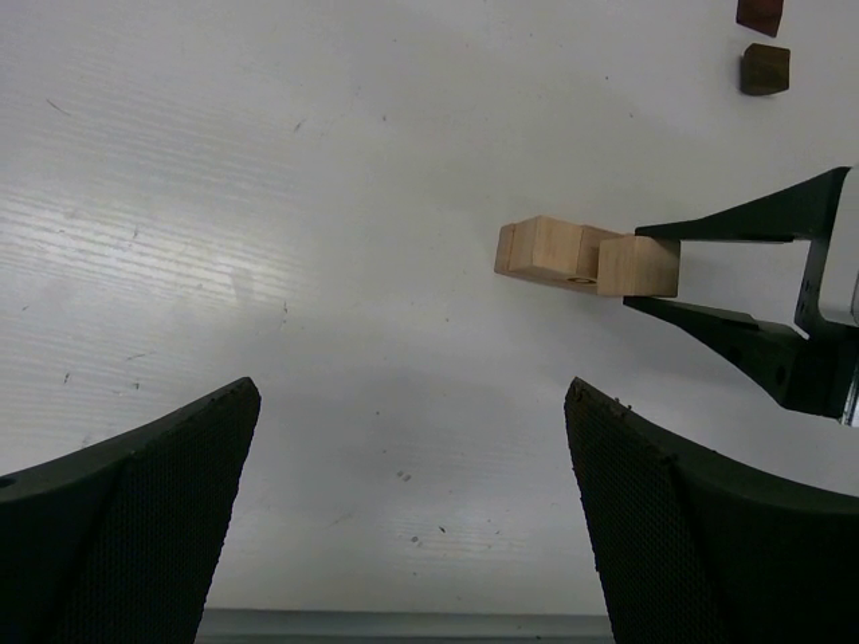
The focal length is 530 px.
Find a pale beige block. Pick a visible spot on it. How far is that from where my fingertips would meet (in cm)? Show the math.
Where the fingertips would meet: pixel (407, 385), depth ≈ 14.9 cm
Pale beige block: pixel (636, 264), depth ≈ 26.4 cm
Ahead = object depth − fingertip depth = 26.4 − 14.9 = 11.5 cm
Right of the fingertips ≈ 11.0 cm
Down from the fingertips ≈ -4.8 cm
Distance = √(ahead² + right² + down²) = √(11.5² + 11.0² + (-4.8)²) = 16.6 cm
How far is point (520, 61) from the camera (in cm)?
33.6
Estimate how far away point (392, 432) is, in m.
0.32
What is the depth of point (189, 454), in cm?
11.0
